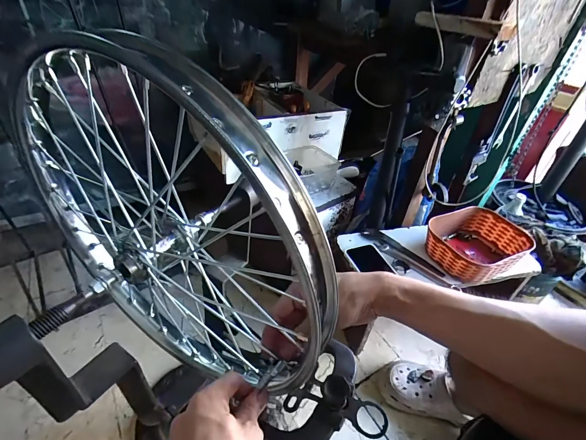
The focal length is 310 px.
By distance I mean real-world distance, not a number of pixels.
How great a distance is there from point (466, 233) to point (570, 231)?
627mm

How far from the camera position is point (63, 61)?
0.274m

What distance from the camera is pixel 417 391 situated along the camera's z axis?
660mm

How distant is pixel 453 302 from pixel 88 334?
2.693 ft

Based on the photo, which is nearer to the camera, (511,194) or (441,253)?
(441,253)

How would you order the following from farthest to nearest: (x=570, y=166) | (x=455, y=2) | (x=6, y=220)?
(x=570, y=166) > (x=6, y=220) > (x=455, y=2)

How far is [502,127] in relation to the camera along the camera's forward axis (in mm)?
714

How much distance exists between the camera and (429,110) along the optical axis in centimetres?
64.3

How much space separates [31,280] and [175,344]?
63.0 centimetres

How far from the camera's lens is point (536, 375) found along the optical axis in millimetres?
270

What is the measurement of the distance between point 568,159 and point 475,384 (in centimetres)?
111.0

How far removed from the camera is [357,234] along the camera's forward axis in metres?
0.758

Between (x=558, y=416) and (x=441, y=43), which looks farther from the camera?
(x=441, y=43)

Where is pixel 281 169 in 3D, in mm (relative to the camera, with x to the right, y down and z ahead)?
(-8, -37, 230)

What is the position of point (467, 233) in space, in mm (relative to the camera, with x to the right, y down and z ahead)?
(433, 33, 779)

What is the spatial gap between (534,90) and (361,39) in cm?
40.9

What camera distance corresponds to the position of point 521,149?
795 mm

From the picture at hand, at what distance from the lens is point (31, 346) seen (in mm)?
252

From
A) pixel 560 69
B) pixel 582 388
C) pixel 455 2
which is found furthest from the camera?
pixel 560 69

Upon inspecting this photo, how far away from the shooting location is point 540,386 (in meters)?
0.271

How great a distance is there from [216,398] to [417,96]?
62.6cm

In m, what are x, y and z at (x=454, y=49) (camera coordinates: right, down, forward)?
(0.276, -0.291, 0.535)

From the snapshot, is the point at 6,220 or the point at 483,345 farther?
the point at 6,220
